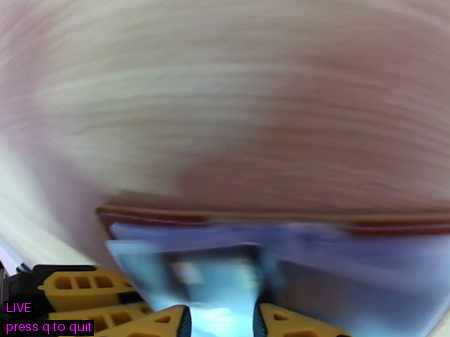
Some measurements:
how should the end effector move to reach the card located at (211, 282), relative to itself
0.005 m to the left, 0.012 m up, 0.007 m forward
